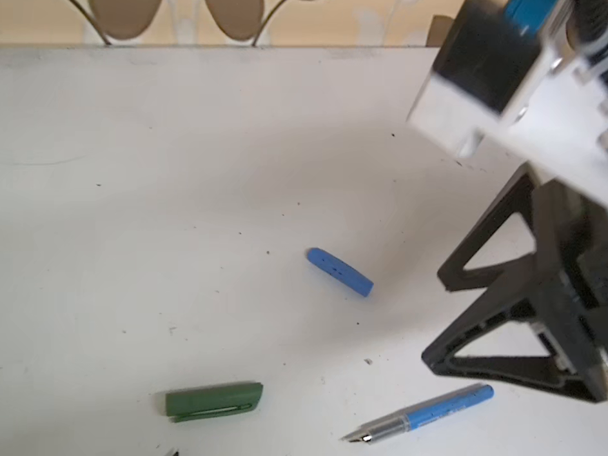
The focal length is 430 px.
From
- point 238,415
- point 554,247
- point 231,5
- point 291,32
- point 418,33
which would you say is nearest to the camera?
point 554,247

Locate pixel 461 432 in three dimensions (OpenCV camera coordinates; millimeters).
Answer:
(114, 138, 286)

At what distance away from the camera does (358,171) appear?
0.446 meters

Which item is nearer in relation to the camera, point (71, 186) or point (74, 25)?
point (71, 186)

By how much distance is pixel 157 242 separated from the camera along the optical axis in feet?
1.140

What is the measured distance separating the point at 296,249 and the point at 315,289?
1.56 inches

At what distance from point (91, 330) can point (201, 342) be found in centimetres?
6.8

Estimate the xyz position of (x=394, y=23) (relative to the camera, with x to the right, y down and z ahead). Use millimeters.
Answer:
(134, -268, 642)

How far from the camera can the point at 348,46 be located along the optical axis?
61.8 centimetres

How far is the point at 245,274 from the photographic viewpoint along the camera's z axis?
0.342 meters

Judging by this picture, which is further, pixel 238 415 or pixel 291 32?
pixel 291 32

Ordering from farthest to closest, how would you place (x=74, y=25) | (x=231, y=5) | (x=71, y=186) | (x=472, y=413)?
1. (x=231, y=5)
2. (x=74, y=25)
3. (x=71, y=186)
4. (x=472, y=413)

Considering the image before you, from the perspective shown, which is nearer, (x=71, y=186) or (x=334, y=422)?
(x=334, y=422)

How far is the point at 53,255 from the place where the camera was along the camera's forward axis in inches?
12.85

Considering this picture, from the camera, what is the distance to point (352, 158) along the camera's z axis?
0.457 m

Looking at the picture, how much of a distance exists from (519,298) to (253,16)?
49.8 cm

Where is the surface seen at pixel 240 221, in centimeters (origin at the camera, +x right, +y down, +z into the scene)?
(-5.0, -0.3, 37.5)

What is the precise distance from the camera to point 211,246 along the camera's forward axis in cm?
35.3

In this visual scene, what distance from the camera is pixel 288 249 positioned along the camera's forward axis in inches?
14.39

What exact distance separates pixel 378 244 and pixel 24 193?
0.904ft

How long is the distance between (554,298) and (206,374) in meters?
0.219

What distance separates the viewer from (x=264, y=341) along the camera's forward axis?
30.8cm

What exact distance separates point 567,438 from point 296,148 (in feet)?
1.124
